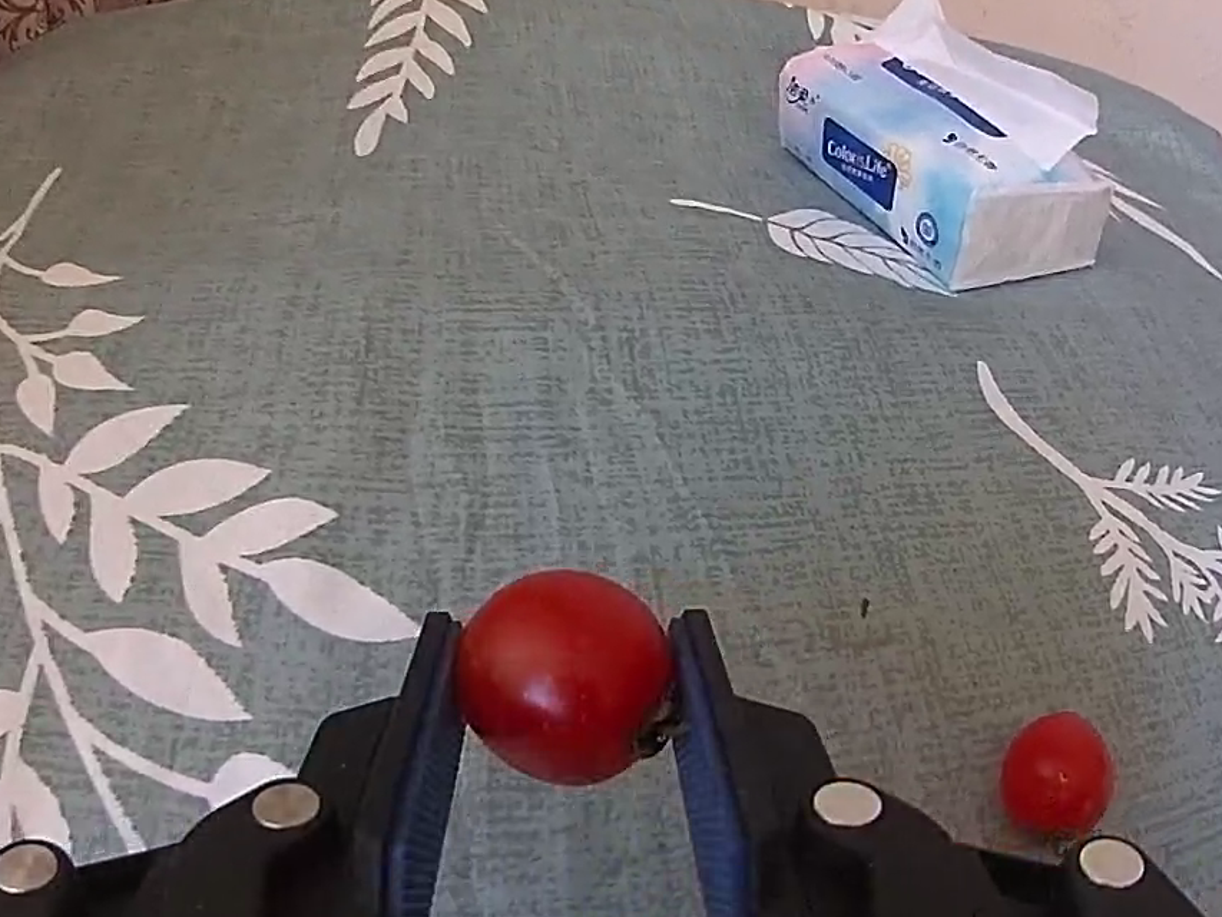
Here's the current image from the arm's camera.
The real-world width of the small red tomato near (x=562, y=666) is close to 27mm.
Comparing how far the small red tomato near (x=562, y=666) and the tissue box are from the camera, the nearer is the small red tomato.
